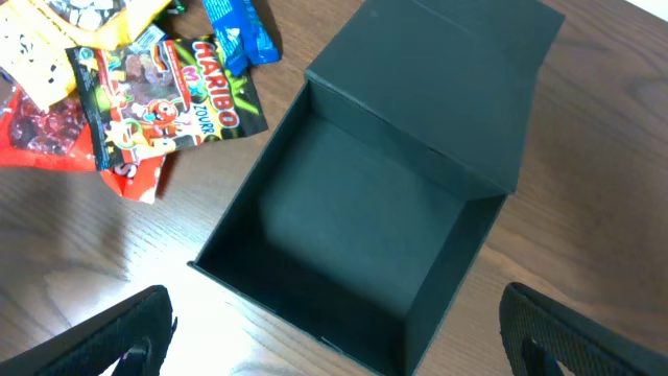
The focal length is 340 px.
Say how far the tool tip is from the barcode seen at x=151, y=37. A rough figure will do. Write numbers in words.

Thirty-five centimetres

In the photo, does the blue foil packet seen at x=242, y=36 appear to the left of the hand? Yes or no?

Yes

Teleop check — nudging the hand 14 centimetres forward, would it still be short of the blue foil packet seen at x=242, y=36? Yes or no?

Yes

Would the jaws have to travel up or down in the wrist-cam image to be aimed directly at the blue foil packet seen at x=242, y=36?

Up

